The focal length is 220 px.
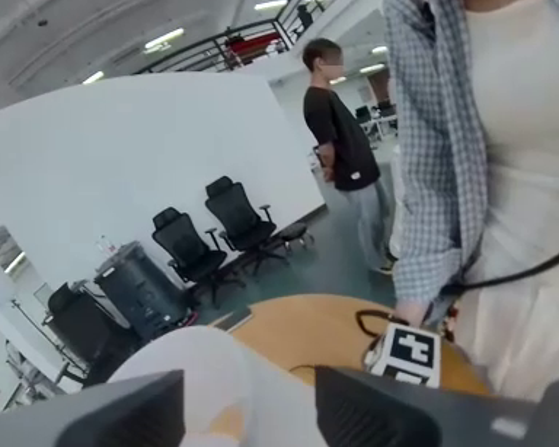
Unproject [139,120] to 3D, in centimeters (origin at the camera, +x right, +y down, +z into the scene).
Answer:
(-147.7, -120.6, 204.7)

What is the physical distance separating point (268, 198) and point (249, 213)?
385 mm

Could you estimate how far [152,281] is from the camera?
181.0 centimetres

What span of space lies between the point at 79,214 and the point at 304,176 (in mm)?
2767

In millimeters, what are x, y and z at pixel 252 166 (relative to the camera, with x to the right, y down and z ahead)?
(-311, -689, 2629)

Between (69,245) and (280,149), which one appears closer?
(69,245)

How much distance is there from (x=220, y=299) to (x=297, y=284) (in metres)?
0.860

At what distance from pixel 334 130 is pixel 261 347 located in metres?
1.164

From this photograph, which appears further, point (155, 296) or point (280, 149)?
point (280, 149)

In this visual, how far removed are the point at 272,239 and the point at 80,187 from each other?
2312 millimetres

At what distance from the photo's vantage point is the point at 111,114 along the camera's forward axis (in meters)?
1.905

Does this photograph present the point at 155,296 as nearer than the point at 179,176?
Yes

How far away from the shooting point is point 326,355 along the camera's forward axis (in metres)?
0.436

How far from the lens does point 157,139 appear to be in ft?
7.055

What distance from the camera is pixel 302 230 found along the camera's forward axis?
7.413 feet

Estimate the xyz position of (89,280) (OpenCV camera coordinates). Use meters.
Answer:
(-2.150, 0.576, 1.854)

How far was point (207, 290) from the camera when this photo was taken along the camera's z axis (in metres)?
2.410

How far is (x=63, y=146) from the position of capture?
5.536 feet

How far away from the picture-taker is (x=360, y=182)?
1341 millimetres

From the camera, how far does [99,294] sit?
6.112 feet

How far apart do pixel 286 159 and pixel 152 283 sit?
2.139 meters
